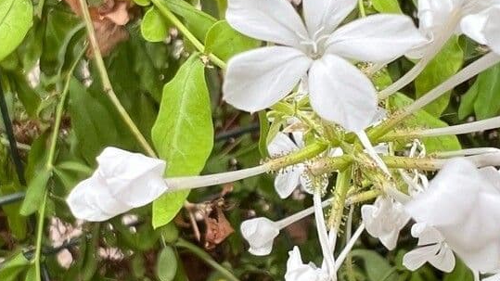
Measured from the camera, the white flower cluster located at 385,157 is 0.176 metres away.
